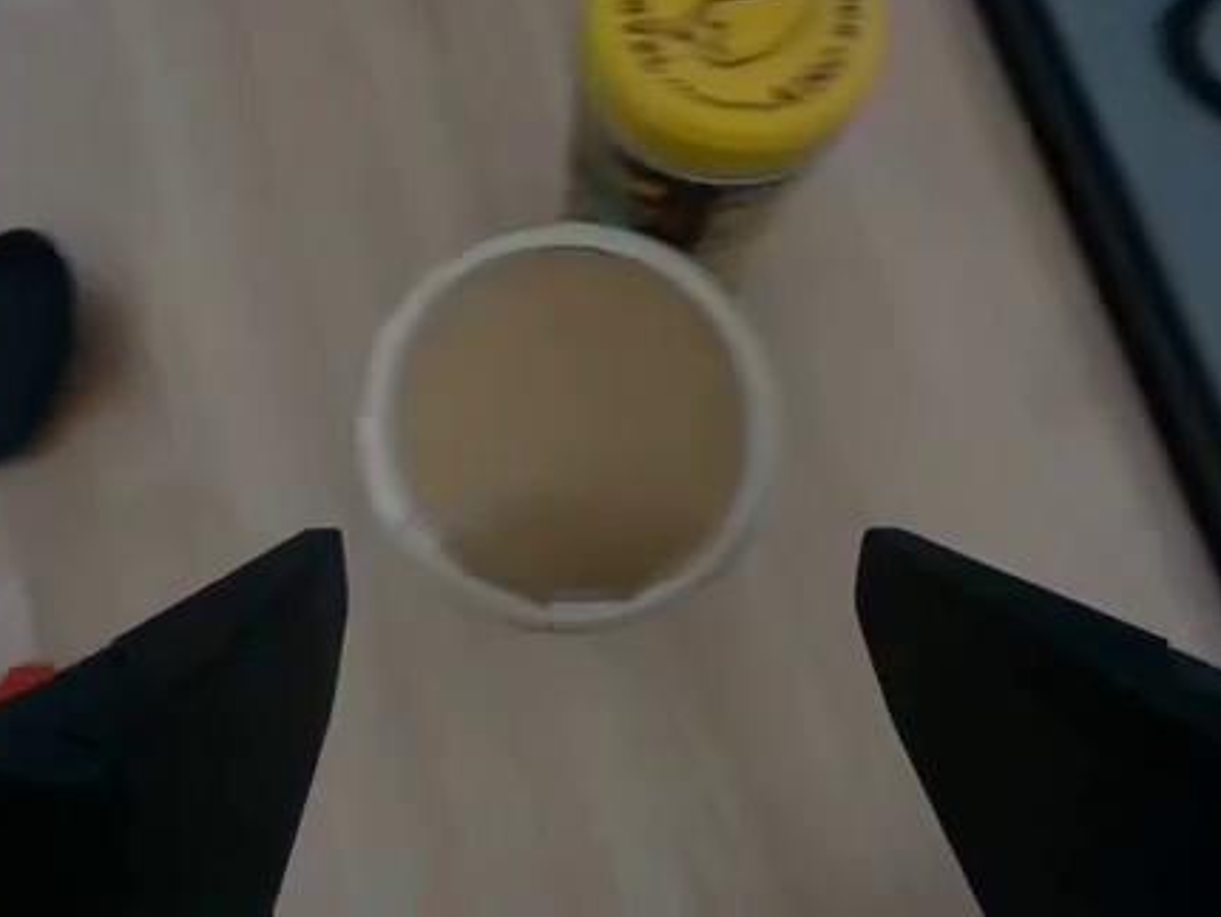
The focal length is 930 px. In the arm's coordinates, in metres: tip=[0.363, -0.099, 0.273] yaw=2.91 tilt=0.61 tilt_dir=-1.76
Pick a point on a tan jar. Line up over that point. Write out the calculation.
Tan jar: pixel (572, 421)
Going straight down, the gripper lands at: (596, 578)
Gap right in the image ≈ -0.004 m
Gap up in the image ≈ 0.024 m
Image right, in the arm's axes = (cos(yaw), sin(yaw)) = (cos(2.91), sin(2.91)) = (-0.973, 0.230)
Image up, in the arm's axes = (-sin(yaw), cos(yaw)) = (-0.230, -0.973)
Move = gap right * image right + gap up * image up = -0.004 * (-0.973, 0.230) + 0.024 * (-0.230, -0.973) = (-0.002, -0.024) m
New position = tip + move = (0.363, -0.099) + (-0.002, -0.024) = (0.361, -0.123) m
Length of the move = sqrt((-0.002)^2 + (-0.024)^2) = 0.024 m
Lined up to begin with (within 0.02 m)? 0.024 >= 0.02, so no
